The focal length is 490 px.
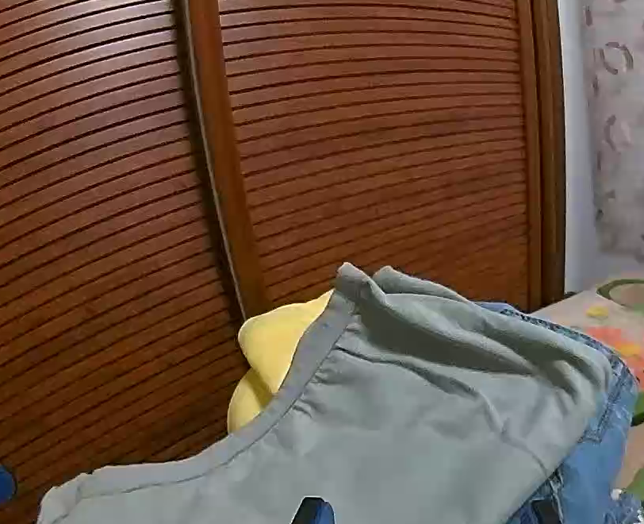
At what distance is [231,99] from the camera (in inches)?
30.11

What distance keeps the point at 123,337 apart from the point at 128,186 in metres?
0.223

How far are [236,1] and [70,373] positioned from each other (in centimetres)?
61.3

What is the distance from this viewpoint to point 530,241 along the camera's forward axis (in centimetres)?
125.4

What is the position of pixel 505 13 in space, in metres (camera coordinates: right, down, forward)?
(0.390, -0.618, 1.055)

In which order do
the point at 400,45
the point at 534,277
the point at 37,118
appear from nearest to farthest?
1. the point at 37,118
2. the point at 400,45
3. the point at 534,277

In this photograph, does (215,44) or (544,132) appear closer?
(215,44)

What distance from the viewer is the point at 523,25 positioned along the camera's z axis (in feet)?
3.545

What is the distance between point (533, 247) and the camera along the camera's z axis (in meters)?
1.259

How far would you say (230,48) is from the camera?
745 millimetres

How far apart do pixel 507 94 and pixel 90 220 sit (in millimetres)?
920

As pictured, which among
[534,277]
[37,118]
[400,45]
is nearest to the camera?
[37,118]

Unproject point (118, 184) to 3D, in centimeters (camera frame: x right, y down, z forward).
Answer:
(-29.6, -12.5, 69.7)

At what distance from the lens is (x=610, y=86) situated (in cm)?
141.4

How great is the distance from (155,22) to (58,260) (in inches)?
14.32

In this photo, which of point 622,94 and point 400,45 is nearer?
point 400,45

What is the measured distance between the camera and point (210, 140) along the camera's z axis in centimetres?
75.5

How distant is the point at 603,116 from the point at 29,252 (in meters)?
1.628

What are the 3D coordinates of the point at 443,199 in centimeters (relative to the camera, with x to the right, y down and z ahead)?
(25.3, -13.8, 106.5)

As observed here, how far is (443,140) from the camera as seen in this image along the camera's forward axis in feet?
3.375

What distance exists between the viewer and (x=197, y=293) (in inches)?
31.29

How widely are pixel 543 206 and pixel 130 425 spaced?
1.079m

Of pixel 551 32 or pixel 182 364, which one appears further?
pixel 551 32
